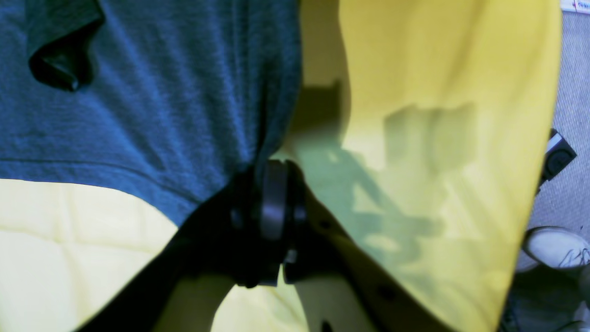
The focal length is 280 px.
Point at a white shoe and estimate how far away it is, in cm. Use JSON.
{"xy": [554, 245], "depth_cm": 75.9}
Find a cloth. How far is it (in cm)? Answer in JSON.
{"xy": [177, 115], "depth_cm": 19.6}
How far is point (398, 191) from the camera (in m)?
0.19
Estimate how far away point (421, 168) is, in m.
0.18
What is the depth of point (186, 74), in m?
0.18
